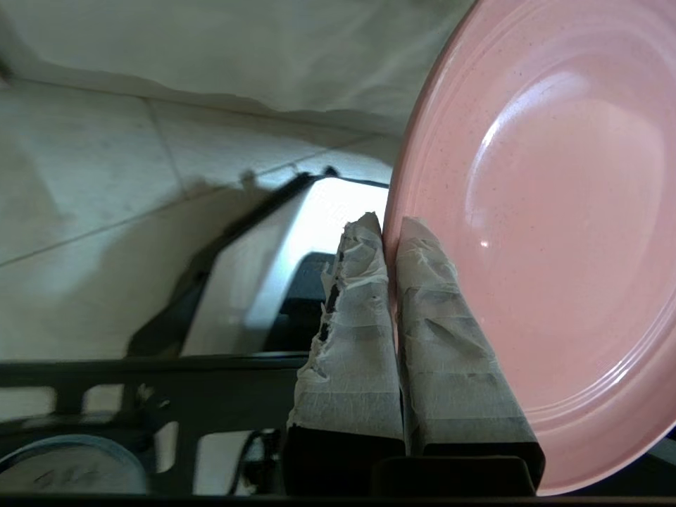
is the plate at x=594, y=232 further away than 10 centimeters from cam
Yes.
Distance of the surface at x=198, y=127 from the lens (cm)? No need to be exact. Tell me briefly.
Its depth is about 70 centimeters.
So how far is the surface at x=124, y=251 from the plate at x=594, y=232 (cm)? No need to be exact. Tell me briefly.
I'd say 64 centimeters.
Please tell me the depth of the surface at x=16, y=294 as seen from the camera. (in cm) No need to be exact. Tell me briefly.
It's roughly 62 centimeters from the lens.
Depth ordering question: the surface at x=124, y=251 in front of the surface at x=658, y=59 relative to the camera?
No.
Give me the range from the camera to the surface at x=3, y=430. (in cm) No need to be exact. Tell me briefly.
Estimated at 24 centimeters.
the depth at the surface at x=237, y=165 (cm)? No need to be exact. Tell me briefly.
The depth is 73 centimeters.
